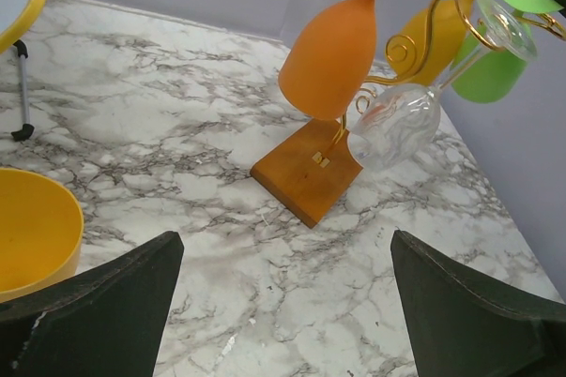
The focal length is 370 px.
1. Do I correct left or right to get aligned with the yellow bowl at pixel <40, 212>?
left
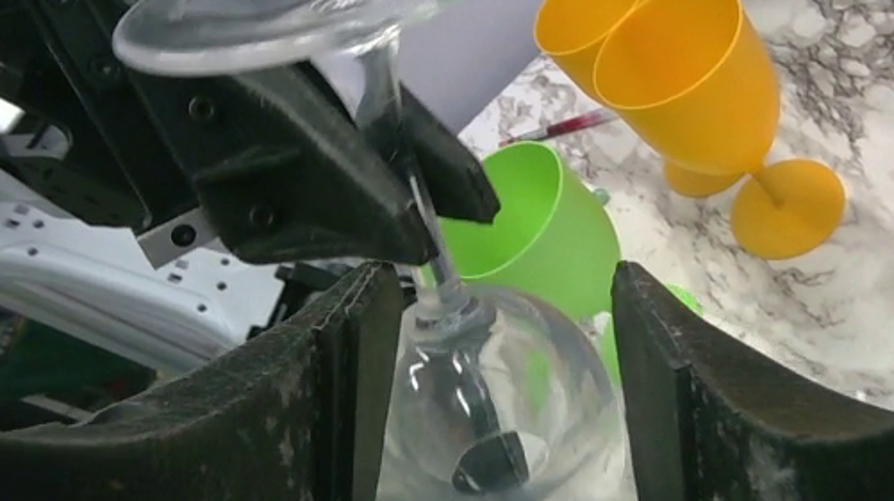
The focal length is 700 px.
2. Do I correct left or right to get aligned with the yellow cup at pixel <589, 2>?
right
